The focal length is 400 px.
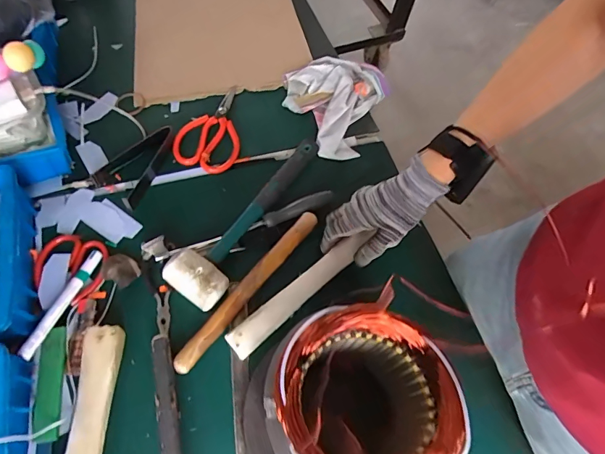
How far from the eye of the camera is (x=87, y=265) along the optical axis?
1.575ft

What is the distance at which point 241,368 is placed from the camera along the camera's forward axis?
45.6 cm

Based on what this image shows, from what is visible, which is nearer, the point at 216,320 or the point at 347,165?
the point at 216,320

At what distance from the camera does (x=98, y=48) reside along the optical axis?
66.7cm

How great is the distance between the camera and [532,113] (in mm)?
418

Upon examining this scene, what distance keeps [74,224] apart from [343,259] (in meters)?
0.357

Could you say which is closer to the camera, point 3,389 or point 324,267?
point 3,389

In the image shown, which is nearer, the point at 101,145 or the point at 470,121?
the point at 470,121

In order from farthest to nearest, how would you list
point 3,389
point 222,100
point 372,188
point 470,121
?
point 222,100 → point 372,188 → point 470,121 → point 3,389

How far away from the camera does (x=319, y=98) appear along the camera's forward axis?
650mm

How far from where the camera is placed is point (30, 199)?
495 mm

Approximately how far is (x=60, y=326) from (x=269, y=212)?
0.945 ft

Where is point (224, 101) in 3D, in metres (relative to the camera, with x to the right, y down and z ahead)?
(-0.122, -0.194, 0.620)

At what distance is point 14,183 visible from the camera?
466mm

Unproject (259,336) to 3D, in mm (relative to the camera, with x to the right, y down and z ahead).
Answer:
(-50, 125, 458)

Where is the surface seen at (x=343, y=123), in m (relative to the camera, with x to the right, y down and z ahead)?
(0.061, -0.157, 0.621)

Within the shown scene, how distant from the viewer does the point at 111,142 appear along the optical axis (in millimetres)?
559

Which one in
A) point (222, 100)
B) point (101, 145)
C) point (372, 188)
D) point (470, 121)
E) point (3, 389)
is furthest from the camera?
point (222, 100)

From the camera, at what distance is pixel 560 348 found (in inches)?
13.43

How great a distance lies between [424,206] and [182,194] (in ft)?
1.049

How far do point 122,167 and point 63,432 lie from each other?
32.9 centimetres

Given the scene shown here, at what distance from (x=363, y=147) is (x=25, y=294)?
0.491 m

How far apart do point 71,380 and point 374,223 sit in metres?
0.383
